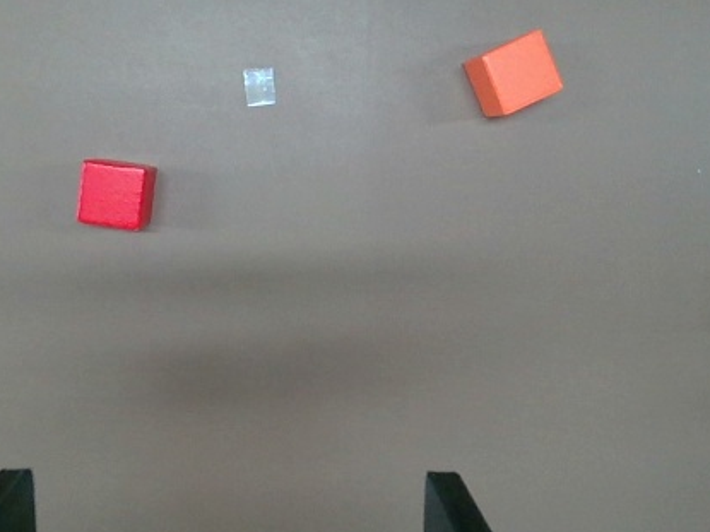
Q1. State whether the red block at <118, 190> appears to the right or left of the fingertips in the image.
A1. left

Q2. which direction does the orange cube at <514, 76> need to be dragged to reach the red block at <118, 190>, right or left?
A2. left

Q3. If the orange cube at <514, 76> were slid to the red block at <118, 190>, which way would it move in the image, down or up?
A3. down

